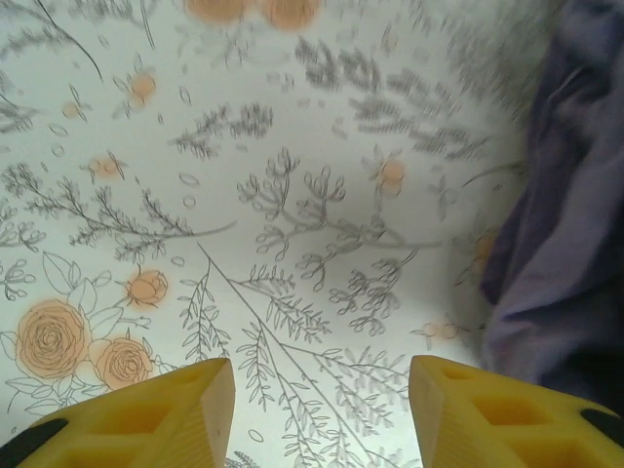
**From the camera's viewpoint, is the shirt @ <565, 244> closer in than pixel <356, 89>?**
Yes.

**Who is nearer to the camera, pixel <569, 281> or pixel <413, 208>?**
Pixel <569, 281>.

**How far does pixel <233, 67> lie from the point of view of this shot? Roughly is fine.**
20 cm.

**Using depth, how far is pixel <356, 89> from pixel <569, 281>? Roughly is fine.**
13 cm.

**Calculate the distance from the shirt @ <565, 244> to pixel <172, 253>. Roughly is fine.**
17 cm.

